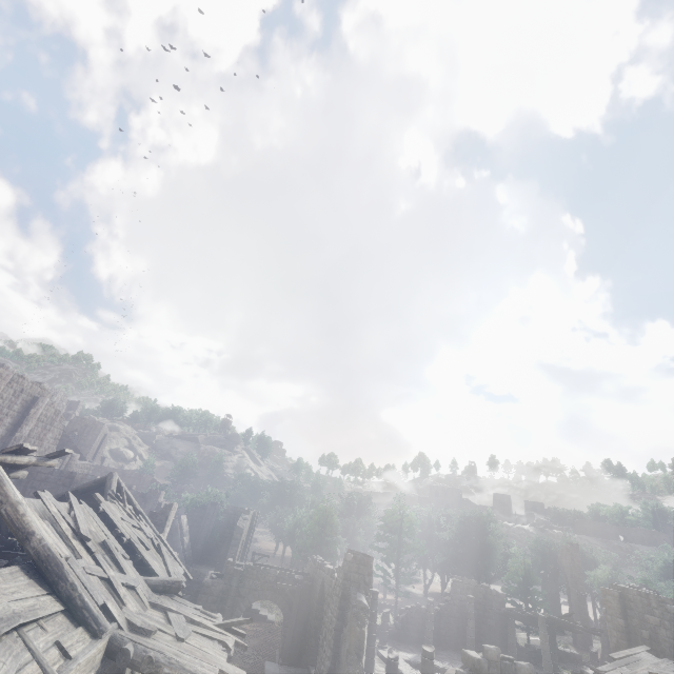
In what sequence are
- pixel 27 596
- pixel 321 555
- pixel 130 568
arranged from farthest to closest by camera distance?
pixel 321 555, pixel 130 568, pixel 27 596

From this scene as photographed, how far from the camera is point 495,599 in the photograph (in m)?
29.4

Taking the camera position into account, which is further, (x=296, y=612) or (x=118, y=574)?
(x=296, y=612)

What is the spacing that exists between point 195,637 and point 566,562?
49454 mm

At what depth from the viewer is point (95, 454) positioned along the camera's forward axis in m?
56.3

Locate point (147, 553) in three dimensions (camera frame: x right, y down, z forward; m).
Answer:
(-7.17, 8.21, 12.78)

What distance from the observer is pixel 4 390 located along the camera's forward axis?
25.8 metres

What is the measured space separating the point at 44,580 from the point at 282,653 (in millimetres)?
18790

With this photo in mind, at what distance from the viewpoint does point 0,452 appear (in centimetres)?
971

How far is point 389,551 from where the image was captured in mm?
37594

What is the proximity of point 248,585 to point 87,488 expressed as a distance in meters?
11.9

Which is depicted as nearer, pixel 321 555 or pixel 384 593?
pixel 321 555

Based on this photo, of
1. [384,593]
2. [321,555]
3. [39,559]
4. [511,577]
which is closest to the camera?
[39,559]

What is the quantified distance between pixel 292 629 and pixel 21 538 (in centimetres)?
1821

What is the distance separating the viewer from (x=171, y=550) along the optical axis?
1520 cm

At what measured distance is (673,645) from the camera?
748 inches

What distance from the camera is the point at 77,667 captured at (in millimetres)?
6098

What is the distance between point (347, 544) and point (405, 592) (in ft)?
49.5

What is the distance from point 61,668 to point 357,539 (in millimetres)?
53985

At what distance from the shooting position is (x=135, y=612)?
873 cm

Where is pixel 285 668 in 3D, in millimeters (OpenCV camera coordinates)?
(-2735, 17737, 18047)

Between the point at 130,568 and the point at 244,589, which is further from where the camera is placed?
the point at 244,589

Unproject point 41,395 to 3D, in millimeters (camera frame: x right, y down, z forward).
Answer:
(-25872, 5119, 29516)
